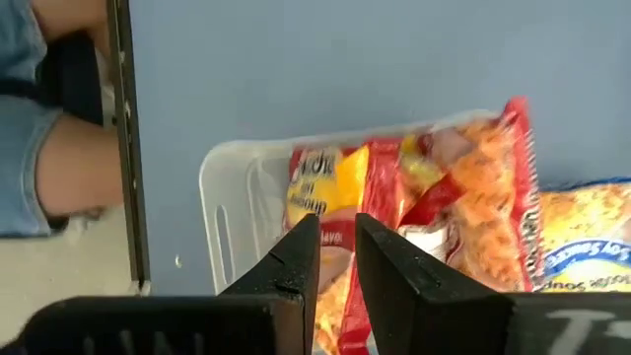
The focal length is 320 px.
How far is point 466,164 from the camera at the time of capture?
0.182 metres

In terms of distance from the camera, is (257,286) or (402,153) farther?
(402,153)

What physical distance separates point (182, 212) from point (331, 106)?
0.542 feet

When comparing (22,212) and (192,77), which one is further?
(22,212)

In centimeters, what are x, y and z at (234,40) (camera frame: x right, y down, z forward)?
(-6.8, -11.9, 28.0)

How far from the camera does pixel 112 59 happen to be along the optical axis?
285 millimetres

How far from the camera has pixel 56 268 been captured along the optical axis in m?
1.105

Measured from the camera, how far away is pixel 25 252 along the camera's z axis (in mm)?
1106

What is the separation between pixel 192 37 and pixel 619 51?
1.186ft

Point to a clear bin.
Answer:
[226,187]

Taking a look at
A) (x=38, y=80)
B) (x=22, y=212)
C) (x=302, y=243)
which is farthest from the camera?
(x=38, y=80)

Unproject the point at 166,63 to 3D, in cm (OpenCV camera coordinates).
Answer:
(-13.0, -10.1, 28.4)

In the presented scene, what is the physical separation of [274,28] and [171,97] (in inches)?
4.34

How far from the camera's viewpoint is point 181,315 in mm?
36

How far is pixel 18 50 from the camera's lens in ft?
1.684

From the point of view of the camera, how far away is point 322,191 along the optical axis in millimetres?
171

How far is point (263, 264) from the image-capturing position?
70 millimetres

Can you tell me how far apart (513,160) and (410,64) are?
5.43 inches
